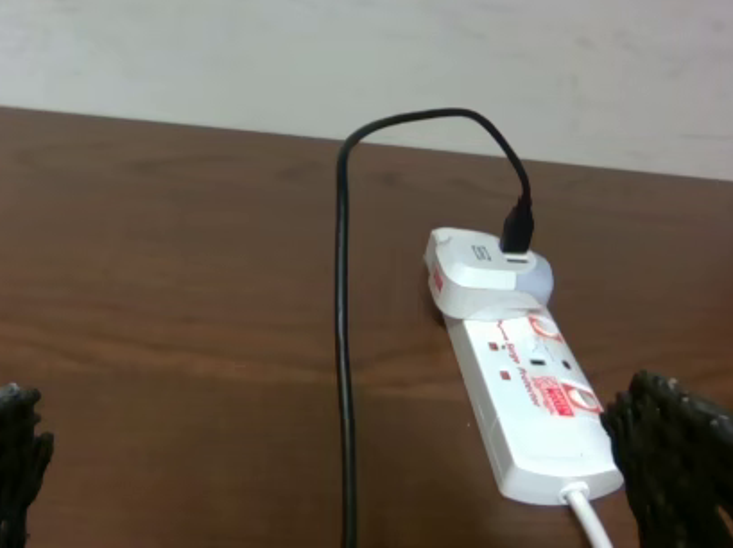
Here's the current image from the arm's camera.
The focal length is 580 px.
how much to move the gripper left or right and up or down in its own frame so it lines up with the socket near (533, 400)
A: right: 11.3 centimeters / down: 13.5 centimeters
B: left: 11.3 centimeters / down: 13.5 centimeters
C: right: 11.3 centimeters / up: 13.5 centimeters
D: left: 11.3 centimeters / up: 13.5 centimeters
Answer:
A
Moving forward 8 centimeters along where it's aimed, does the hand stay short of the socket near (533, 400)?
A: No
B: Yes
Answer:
B
